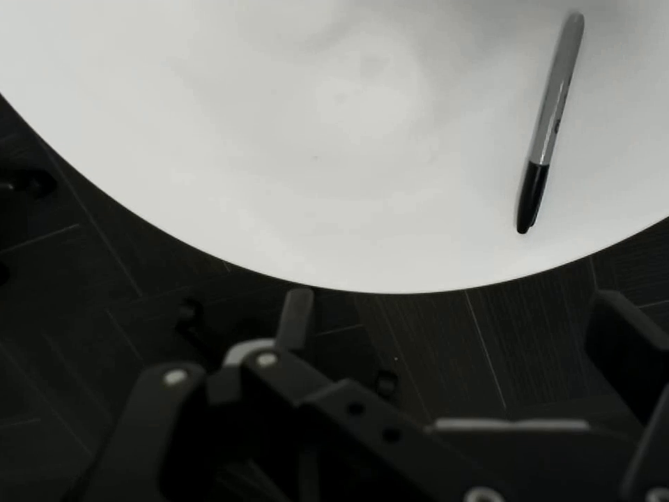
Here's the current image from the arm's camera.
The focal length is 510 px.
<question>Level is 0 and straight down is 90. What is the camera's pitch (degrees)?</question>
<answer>59 deg</answer>
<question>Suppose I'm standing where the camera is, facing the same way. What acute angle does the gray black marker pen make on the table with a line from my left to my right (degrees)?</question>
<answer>87 deg</answer>
